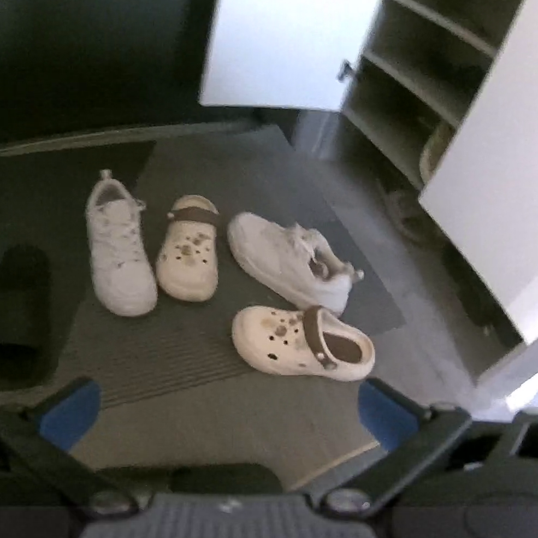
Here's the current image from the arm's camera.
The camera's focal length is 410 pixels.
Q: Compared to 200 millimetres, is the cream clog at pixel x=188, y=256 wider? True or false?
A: False.
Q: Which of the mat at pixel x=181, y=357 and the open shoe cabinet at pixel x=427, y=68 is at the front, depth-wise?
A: mat
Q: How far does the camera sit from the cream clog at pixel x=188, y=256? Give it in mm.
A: 704
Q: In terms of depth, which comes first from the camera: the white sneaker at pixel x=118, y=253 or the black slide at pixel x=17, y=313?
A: black slide
